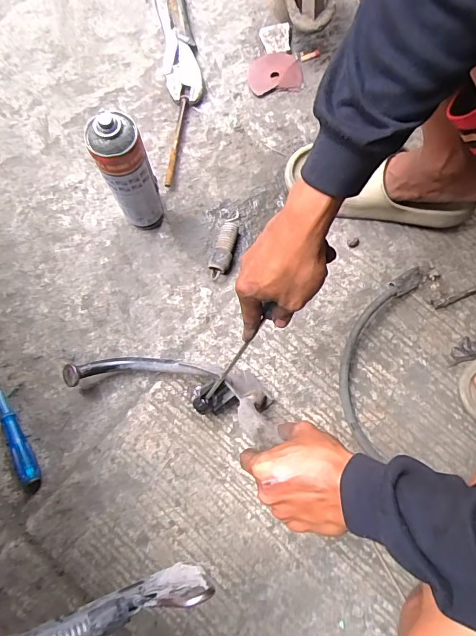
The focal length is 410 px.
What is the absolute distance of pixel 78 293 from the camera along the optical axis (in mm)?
648

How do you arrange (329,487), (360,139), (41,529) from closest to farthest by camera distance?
(360,139) < (329,487) < (41,529)

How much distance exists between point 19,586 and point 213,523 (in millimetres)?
279

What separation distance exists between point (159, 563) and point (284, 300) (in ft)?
1.400

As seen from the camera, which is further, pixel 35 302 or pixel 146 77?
pixel 146 77

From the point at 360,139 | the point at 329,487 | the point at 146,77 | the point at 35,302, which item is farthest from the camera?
the point at 146,77

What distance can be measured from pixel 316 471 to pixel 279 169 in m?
0.507

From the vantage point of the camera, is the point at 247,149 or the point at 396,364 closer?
the point at 396,364

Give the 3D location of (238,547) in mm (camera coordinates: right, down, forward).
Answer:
(1, 317, 561)

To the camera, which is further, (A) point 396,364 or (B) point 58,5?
(B) point 58,5

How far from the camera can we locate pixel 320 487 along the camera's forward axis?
1.155 ft

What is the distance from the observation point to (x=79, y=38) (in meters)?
0.748

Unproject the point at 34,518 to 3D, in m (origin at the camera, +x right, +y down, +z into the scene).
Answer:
(-0.288, 0.284, 0.576)

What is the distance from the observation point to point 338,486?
34.3 centimetres

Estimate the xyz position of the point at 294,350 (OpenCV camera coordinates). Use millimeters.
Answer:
(86, 50, 617)

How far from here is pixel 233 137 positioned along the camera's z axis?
2.303 ft

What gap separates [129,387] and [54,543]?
0.768 ft

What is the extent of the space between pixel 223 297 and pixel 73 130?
40.3 centimetres

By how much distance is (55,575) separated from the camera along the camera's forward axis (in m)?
0.564

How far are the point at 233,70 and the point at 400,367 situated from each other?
582mm

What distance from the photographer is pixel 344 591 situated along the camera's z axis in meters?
0.546

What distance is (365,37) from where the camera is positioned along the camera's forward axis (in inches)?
10.32

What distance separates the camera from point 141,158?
1.685 ft
